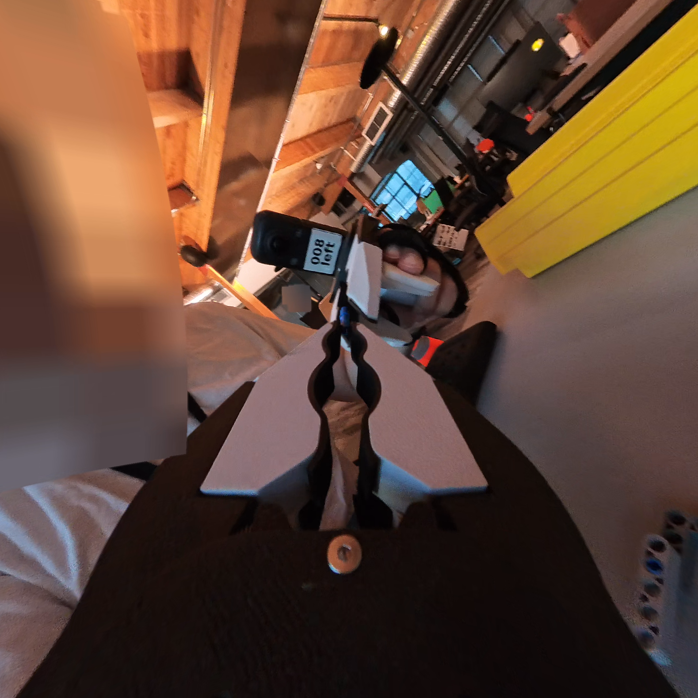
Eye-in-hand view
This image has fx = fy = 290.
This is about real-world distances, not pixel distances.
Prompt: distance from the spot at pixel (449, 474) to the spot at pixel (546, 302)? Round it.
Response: 13 inches.

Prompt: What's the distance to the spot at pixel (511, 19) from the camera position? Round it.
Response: 194 inches.

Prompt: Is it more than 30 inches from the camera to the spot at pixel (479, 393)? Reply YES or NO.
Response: NO.

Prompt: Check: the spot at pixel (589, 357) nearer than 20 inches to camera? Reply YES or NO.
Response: YES.

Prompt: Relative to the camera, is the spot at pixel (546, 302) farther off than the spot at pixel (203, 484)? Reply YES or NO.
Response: YES.

